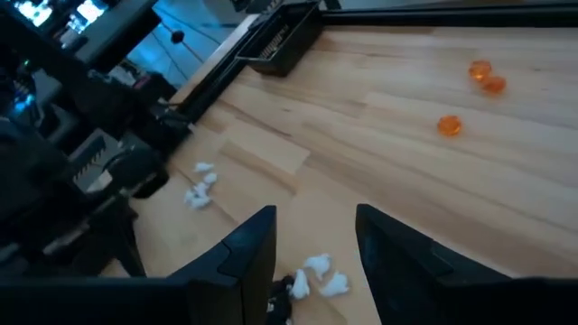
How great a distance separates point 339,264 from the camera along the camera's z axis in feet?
0.964

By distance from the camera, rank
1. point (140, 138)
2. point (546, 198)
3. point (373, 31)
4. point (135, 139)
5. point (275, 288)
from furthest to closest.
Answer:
point (135, 139) > point (140, 138) > point (373, 31) > point (275, 288) > point (546, 198)

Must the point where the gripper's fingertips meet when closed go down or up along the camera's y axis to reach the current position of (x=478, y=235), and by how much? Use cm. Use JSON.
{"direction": "down", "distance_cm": 4.2}

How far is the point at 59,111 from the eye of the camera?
0.840 m

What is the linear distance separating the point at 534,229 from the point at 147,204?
1.765 ft

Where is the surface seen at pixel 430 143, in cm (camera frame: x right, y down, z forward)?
(15.2, -2.4, 32.1)

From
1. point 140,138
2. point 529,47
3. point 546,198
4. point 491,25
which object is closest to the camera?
point 546,198

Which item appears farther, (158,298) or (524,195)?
(524,195)

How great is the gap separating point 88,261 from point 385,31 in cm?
59.4

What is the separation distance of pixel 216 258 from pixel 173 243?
0.411 m

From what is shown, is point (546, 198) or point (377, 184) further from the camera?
point (377, 184)

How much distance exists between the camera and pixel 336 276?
28.1cm

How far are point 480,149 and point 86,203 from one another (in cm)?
36.5

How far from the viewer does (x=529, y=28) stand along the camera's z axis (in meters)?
0.341

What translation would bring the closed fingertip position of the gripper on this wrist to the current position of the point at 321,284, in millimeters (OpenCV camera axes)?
(19, 101, 181)

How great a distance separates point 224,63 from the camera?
0.654 meters

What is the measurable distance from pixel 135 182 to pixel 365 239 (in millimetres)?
234

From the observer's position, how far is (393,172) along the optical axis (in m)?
0.323

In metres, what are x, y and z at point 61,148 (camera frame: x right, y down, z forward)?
(-0.642, -0.045, 0.810)

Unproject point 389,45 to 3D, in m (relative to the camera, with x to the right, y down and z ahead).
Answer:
(0.150, -0.182, 0.446)

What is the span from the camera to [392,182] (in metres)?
0.316

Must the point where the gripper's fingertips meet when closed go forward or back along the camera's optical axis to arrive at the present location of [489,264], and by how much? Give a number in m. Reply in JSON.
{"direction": "forward", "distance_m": 0.125}

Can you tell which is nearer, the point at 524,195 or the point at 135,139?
the point at 524,195

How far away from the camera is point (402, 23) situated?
45.5 centimetres

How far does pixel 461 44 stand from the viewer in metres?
0.379

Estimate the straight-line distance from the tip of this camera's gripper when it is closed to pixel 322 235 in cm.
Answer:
22.2

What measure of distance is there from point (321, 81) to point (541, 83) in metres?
0.279
